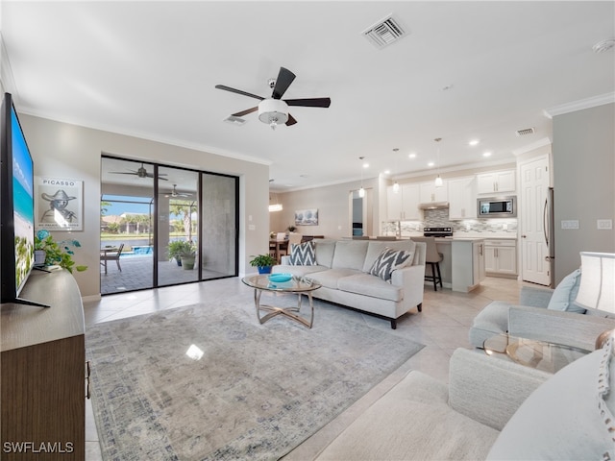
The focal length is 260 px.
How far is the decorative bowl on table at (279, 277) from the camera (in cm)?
295.9
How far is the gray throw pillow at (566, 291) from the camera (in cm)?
162.1
